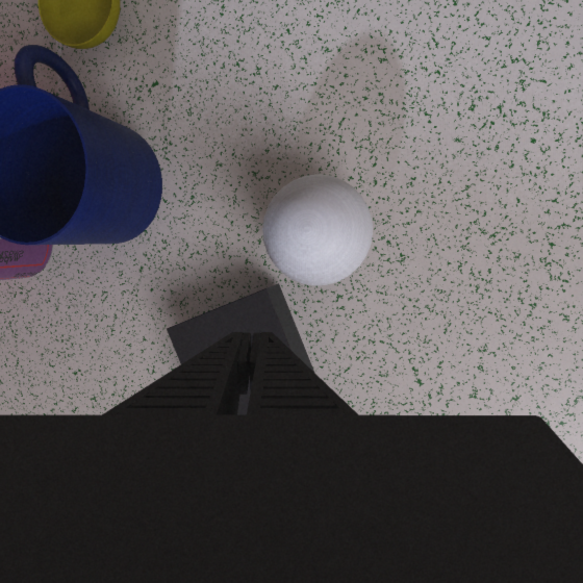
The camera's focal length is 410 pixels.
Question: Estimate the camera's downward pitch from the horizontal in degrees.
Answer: 75 degrees.

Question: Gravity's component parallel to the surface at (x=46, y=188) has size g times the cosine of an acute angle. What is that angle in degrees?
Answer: 0 degrees.

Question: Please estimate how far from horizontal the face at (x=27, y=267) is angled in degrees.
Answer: 90 degrees.

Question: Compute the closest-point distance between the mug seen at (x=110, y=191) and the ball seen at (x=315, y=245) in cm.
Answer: 9 cm.

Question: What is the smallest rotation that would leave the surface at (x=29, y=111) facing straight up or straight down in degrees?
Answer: 90 degrees.

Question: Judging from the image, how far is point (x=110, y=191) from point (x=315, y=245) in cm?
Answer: 13 cm.

